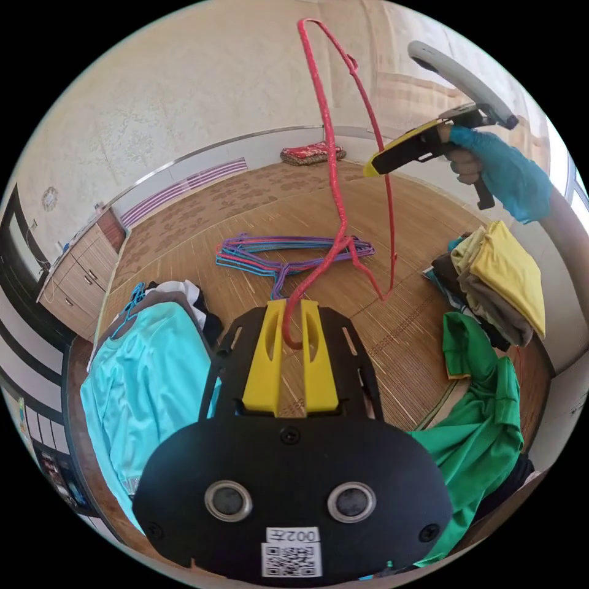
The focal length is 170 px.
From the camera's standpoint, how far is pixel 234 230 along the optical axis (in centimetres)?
76.6

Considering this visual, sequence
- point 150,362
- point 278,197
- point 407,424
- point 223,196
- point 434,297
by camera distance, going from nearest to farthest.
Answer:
point 407,424, point 150,362, point 434,297, point 278,197, point 223,196

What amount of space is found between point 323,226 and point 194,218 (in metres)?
0.873

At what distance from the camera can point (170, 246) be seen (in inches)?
31.51

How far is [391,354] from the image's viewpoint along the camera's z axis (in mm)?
362

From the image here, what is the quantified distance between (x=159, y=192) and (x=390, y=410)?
7.286 feet

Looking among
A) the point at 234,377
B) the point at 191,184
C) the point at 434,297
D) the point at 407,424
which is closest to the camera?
the point at 234,377

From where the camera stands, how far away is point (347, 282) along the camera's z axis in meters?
0.508

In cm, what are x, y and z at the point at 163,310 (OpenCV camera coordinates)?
(-37.0, 3.2, 39.5)

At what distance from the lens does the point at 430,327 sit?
0.387 m

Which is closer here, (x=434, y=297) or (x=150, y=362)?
(x=150, y=362)

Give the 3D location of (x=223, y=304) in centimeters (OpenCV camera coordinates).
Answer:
(-22.8, 1.5, 50.6)

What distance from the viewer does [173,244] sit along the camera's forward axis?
808 mm

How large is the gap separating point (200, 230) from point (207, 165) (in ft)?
3.739

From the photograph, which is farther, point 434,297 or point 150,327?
point 434,297

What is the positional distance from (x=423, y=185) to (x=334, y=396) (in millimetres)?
1735

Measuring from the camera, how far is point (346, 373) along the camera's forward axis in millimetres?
72

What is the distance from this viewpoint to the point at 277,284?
16.67 inches

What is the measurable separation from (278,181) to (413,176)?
3.992 feet

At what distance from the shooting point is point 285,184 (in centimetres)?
111.4

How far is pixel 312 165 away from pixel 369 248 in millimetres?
1491

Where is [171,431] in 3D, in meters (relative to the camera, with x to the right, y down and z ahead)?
(-0.286, 0.299, 0.259)

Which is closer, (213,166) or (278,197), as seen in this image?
(278,197)
